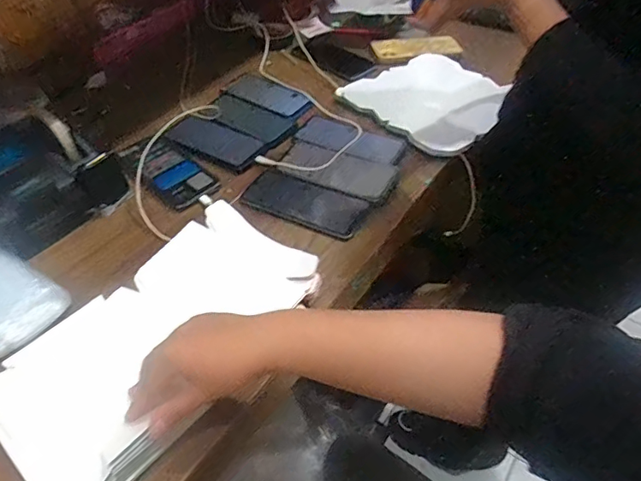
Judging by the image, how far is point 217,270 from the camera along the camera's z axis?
553 mm

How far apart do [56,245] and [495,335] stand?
0.51 m

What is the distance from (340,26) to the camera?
1.02 metres

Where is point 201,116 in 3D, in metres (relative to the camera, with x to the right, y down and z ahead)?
(-0.187, -0.191, 0.770)

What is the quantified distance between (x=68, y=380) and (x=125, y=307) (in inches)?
3.56

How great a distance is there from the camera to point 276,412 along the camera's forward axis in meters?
0.86

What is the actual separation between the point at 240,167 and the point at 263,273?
0.22 m

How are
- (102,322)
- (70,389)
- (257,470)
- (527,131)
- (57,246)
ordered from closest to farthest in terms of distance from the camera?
(70,389), (102,322), (57,246), (527,131), (257,470)

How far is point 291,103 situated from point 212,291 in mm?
405

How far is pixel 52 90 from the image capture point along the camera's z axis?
85.0 cm

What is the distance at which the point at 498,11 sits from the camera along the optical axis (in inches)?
22.14

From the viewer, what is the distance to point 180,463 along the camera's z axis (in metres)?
0.45

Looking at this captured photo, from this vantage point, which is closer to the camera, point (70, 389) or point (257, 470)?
point (70, 389)

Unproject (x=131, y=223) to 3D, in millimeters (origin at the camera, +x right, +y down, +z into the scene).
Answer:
(-243, -21, 625)

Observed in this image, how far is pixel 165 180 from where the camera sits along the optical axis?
2.244 feet

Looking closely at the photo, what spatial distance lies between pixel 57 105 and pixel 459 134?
0.68 meters

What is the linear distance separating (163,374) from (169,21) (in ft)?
2.36

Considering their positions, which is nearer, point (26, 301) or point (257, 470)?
point (26, 301)

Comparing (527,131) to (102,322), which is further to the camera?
(527,131)

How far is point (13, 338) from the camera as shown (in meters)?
0.48

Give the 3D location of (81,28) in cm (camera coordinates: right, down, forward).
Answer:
(-41.5, -36.5, 84.7)

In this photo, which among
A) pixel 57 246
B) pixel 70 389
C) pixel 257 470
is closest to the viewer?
pixel 70 389

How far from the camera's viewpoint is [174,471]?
17.38 inches
